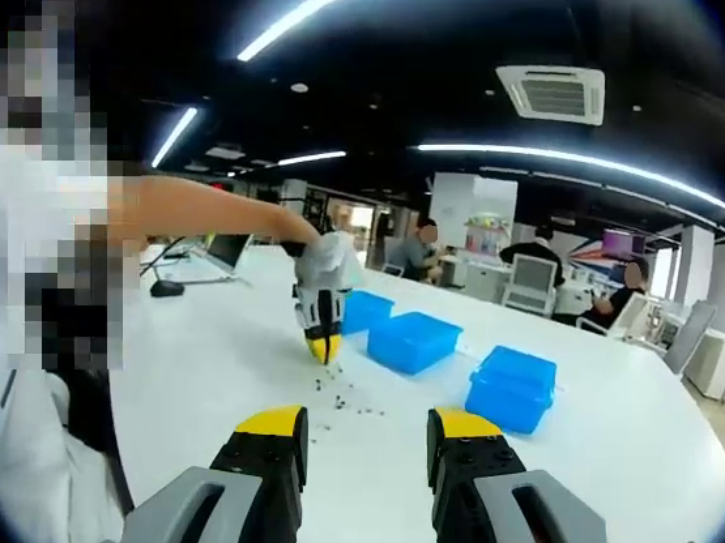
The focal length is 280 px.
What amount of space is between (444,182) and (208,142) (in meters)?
4.23

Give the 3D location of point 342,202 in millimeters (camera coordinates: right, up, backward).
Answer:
(-325, 1144, -4517)

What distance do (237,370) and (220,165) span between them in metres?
5.54

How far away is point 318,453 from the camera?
21.3cm

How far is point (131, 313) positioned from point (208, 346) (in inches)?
8.72

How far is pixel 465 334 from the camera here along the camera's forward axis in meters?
0.60

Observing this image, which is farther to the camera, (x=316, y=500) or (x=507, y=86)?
(x=507, y=86)

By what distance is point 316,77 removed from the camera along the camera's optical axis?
8.036 ft

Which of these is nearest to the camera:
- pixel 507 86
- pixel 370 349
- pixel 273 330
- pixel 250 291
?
pixel 370 349

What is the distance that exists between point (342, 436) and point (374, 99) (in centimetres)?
335.9

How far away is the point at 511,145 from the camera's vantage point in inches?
116.15

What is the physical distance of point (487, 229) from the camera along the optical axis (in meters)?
3.74

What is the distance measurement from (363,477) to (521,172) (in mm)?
4725

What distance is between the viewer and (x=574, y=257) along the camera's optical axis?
3688 mm

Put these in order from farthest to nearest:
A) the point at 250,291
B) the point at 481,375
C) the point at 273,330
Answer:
the point at 250,291 > the point at 273,330 > the point at 481,375

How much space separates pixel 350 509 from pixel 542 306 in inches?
89.18

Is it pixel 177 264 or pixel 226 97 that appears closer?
pixel 177 264

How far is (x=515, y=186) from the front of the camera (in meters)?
3.58

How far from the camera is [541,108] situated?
176.3cm

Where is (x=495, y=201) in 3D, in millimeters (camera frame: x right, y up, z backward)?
(1977, 1060, -3705)

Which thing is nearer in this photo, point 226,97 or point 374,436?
point 374,436

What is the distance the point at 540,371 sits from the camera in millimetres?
356

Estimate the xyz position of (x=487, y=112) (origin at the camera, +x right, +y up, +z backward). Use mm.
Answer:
(1352, 1745, -2434)
